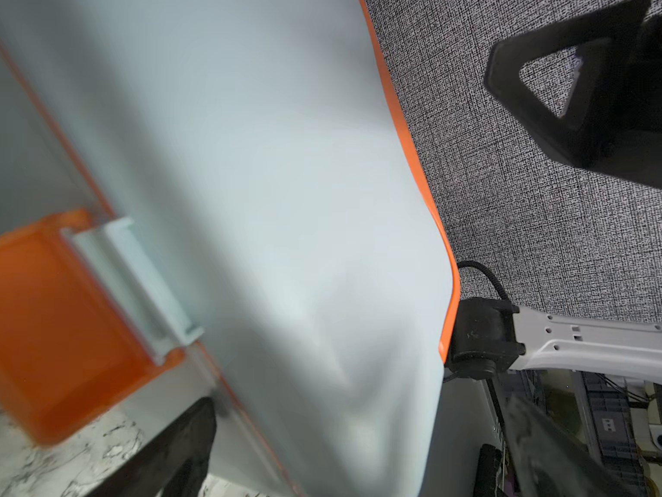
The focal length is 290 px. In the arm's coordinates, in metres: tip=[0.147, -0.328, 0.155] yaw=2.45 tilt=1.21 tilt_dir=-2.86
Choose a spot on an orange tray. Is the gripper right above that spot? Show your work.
Orange tray: at (24, 304)
Going straight down, the gripper lands at: (355, 410)
Error right in the image ≈ -0.077 m
Error up in the image ≈ 0.023 m
Image right, in the arm's axes = (cos(yaw), sin(yaw)) = (cos(2.45), sin(2.45)) = (-0.770, 0.638)
Image up, in the arm's axes = (-sin(yaw), cos(yaw)) = (-0.638, -0.770)
Move = error right · image right + error up · image up = -0.077 · (-0.770, 0.638) + 0.023 · (-0.638, -0.770) = (0.045, -0.067) m
Target = tip + move = (0.147, -0.328) + (0.045, -0.067) = (0.192, -0.395) m
Distance to move = √(0.045² + (-0.067)²) = 0.081 m
Lined up (within 0.02 m)? 0.081 ≥ 0.02, so no
